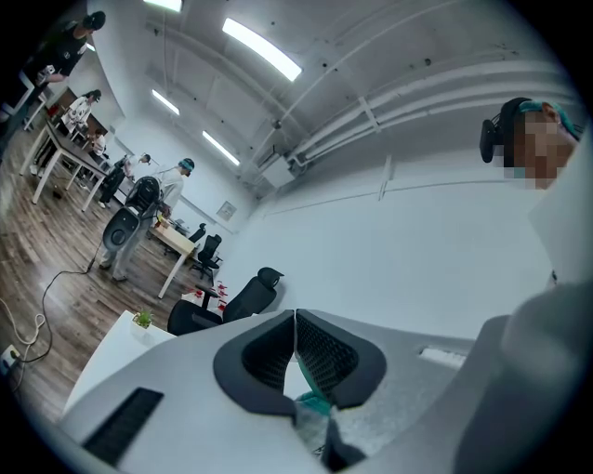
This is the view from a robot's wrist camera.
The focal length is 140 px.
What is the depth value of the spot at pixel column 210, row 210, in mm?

3993 mm.

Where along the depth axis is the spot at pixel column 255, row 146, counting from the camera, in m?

3.144 m.

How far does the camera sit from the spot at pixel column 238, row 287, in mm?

1945 mm.

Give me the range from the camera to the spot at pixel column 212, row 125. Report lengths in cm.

288.9 cm.

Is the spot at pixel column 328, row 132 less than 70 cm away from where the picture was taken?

No.

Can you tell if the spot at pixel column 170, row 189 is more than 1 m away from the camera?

Yes.

